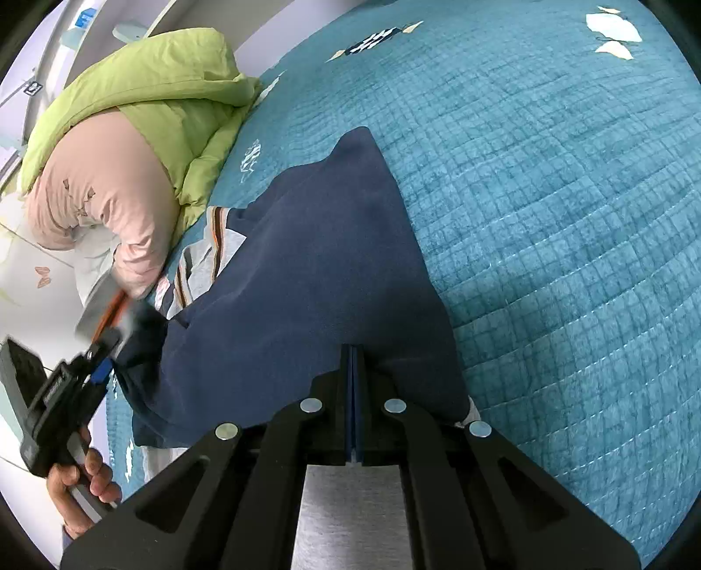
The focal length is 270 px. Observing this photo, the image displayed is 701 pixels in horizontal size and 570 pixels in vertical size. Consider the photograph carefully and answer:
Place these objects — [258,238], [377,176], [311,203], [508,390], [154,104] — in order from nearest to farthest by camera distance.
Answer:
[508,390] → [377,176] → [311,203] → [258,238] → [154,104]

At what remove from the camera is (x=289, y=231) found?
0.574ft

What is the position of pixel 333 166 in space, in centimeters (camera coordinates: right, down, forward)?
(-1.2, -8.2, 17.5)

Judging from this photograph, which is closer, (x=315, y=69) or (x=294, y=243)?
(x=294, y=243)

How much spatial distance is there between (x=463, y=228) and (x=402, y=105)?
123 mm

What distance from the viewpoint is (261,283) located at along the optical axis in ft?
0.57

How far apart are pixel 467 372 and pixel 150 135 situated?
0.49 meters

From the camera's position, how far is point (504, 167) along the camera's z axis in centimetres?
10.4

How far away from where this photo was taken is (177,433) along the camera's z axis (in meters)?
0.18

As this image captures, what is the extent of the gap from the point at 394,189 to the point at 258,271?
0.11 m

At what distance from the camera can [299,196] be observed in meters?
0.18

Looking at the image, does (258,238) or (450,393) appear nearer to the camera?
(450,393)

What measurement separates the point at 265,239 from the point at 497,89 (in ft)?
0.63

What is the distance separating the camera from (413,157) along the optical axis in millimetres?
140

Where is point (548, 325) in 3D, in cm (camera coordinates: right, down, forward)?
(7.0, 1.4, 7.6)

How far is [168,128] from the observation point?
12.06 inches

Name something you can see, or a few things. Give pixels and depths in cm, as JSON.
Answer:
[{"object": "sweater", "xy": [307, 279], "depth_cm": 15.1}, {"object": "teal quilted bed", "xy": [547, 197], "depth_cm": 8.7}]

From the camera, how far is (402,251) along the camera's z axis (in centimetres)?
12.4
